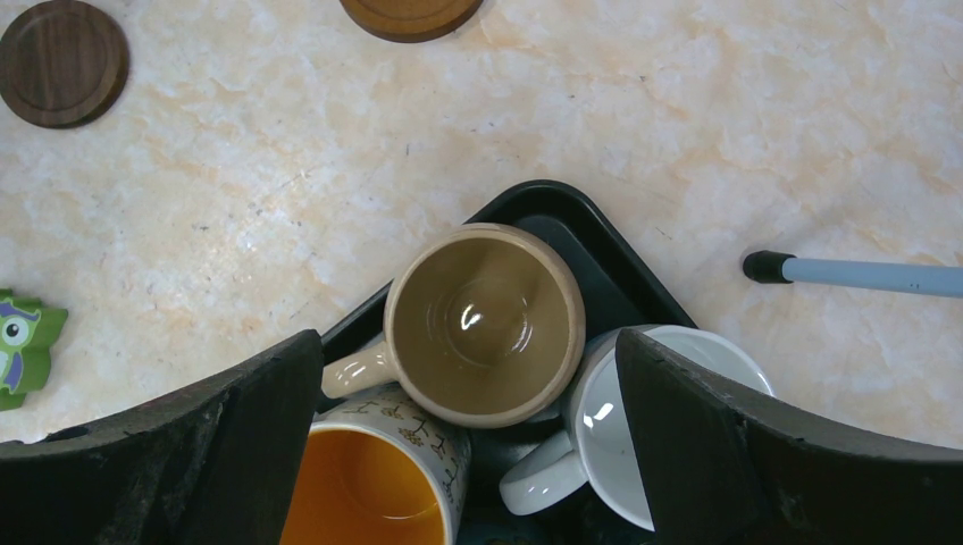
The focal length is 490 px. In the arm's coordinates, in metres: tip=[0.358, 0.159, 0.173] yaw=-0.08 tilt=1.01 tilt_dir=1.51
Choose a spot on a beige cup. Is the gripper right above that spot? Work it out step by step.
Beige cup: pixel (479, 349)
Going straight down, the gripper lands at: (481, 343)
Gap right in the image ≈ -0.001 m
Gap up in the image ≈ -0.003 m
Image right, in the arm's axes = (cos(yaw), sin(yaw)) = (cos(-0.08), sin(-0.08)) = (0.997, -0.080)
Image up, in the arm's axes = (-sin(yaw), cos(yaw)) = (0.080, 0.997)
Move = gap right × image right + gap up × image up = -0.001 × (0.997, -0.080) + (-0.003) × (0.080, 0.997) = (-0.001, -0.003) m
Target = tip + move = (0.358, 0.159) + (-0.001, -0.003) = (0.357, 0.156) m
Length of the move = √((-0.001)² + (-0.003)²) = 0.003 m
Lined up (within 0.02 m)? 0.003 < 0.02, so yes
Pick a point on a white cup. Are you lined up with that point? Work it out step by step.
White cup: pixel (586, 453)
Going straight down, the gripper lands at: (481, 343)
Gap right in the image ≈ 0.048 m
Gap up in the image ≈ -0.046 m
Image right, in the arm's axes = (cos(yaw), sin(yaw)) = (cos(-0.08), sin(-0.08)) = (0.997, -0.080)
Image up, in the arm's axes = (-sin(yaw), cos(yaw)) = (0.080, 0.997)
Move = gap right × image right + gap up × image up = 0.048 × (0.997, -0.080) + (-0.046) × (0.080, 0.997) = (0.044, -0.050) m
Target = tip + move = (0.358, 0.159) + (0.044, -0.050) = (0.402, 0.109) m
Length of the move = √(0.044² + (-0.050)²) = 0.067 m
Lined up (within 0.02 m)? 0.067 ≥ 0.02, so no
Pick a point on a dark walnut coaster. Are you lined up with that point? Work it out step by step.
Dark walnut coaster: pixel (65, 53)
Going straight down, the gripper lands at: (481, 343)
Gap right in the image ≈ -0.282 m
Gap up in the image ≈ 0.194 m
Image right, in the arm's axes = (cos(yaw), sin(yaw)) = (cos(-0.08), sin(-0.08)) = (0.997, -0.080)
Image up, in the arm's axes = (-sin(yaw), cos(yaw)) = (0.080, 0.997)
Move = gap right × image right + gap up × image up = -0.282 × (0.997, -0.080) + 0.194 × (0.080, 0.997) = (-0.266, 0.216) m
Target = tip + move = (0.358, 0.159) + (-0.266, 0.216) = (0.092, 0.375) m
Length of the move = √((-0.266)² + 0.216²) = 0.343 m
Lined up (within 0.02 m)? 0.343 ≥ 0.02, so no
